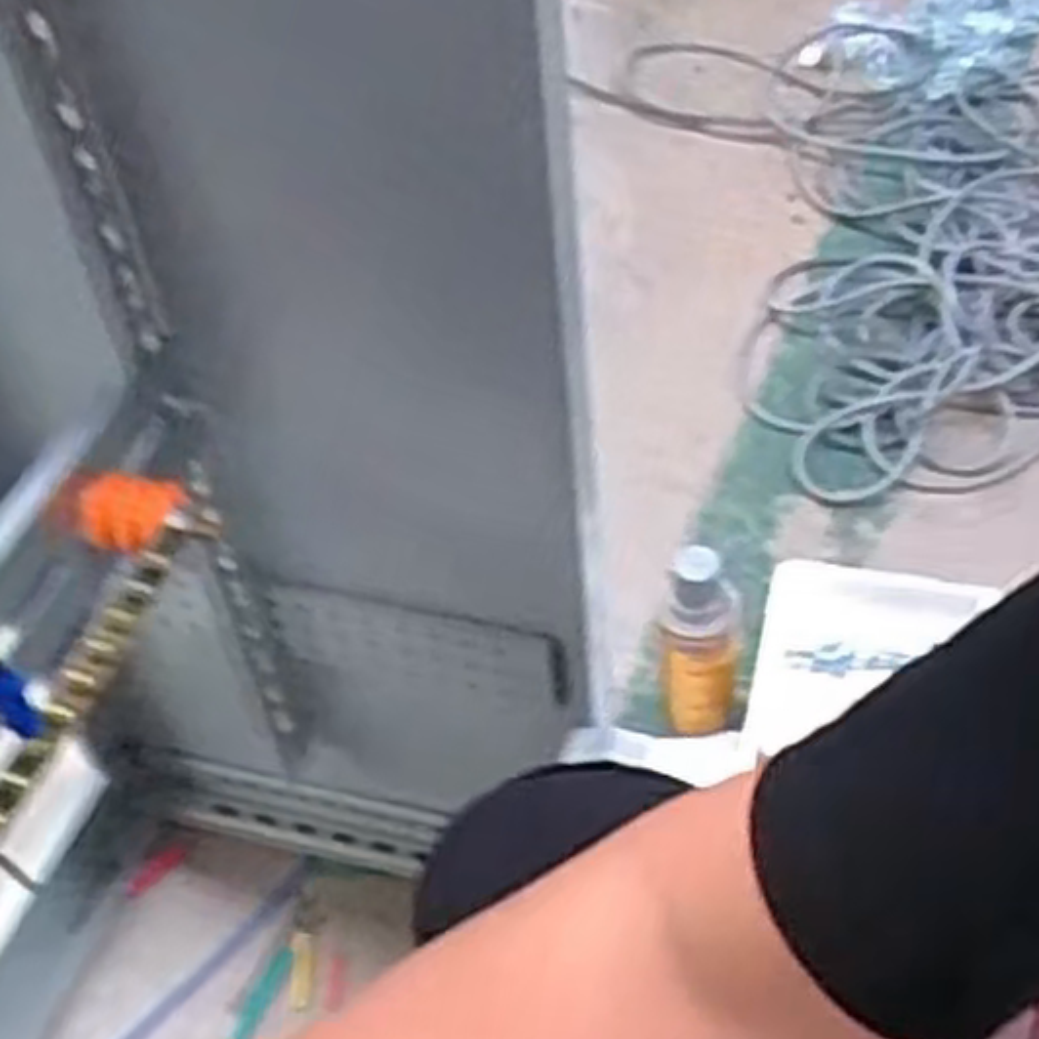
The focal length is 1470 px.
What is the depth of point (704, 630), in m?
1.022
